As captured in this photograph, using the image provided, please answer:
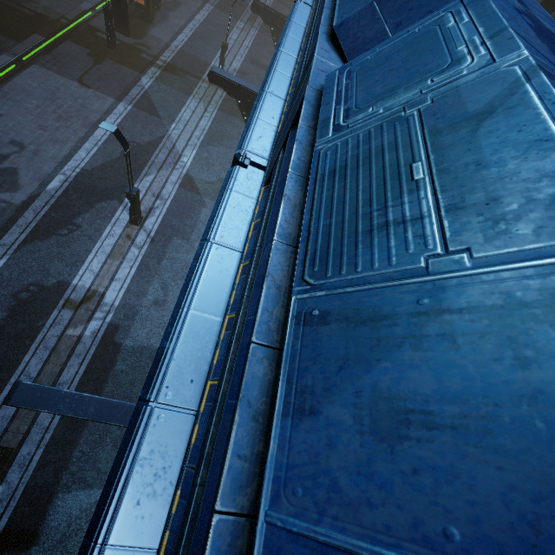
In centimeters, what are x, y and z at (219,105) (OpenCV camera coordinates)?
(-472, -1410, 2273)

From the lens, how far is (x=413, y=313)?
0.80 meters

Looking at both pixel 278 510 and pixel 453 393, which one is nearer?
pixel 453 393

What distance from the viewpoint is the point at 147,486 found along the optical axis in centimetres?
177

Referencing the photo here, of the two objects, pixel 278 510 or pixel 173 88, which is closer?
pixel 278 510

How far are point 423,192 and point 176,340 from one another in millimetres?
1981

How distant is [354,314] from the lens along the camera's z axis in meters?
0.90

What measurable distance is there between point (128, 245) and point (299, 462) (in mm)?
16279

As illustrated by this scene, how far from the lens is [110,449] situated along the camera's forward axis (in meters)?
10.9

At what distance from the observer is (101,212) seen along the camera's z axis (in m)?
15.1

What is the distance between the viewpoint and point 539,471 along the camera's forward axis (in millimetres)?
521

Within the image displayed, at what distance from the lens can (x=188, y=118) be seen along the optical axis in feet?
68.2

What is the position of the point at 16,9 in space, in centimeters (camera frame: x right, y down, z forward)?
(-1973, -2019, 2094)

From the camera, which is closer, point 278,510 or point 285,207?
point 278,510

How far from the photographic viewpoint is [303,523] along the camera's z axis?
0.68 metres

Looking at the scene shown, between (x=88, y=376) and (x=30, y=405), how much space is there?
5.14m

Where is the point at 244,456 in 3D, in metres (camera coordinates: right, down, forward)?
(-0.10, 0.56, 0.87)

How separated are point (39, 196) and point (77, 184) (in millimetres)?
1871

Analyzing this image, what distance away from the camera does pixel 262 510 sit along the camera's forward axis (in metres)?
0.74

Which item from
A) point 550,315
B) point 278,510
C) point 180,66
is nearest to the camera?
point 550,315

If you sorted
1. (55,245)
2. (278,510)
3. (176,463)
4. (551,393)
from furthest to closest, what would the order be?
(55,245)
(176,463)
(278,510)
(551,393)

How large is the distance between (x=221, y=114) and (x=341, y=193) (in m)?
25.0

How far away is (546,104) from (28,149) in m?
21.4
